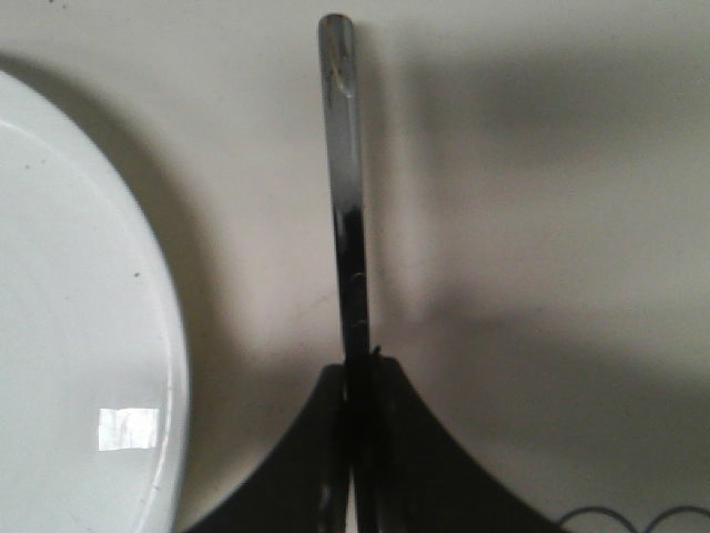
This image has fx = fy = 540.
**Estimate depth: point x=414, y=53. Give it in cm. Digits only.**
14.6

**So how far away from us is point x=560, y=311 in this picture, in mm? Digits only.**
138

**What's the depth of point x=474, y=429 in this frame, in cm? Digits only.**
13.9

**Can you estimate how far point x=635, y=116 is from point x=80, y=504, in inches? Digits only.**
6.9

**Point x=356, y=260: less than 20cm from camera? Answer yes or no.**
yes

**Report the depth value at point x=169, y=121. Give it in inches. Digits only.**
6.0

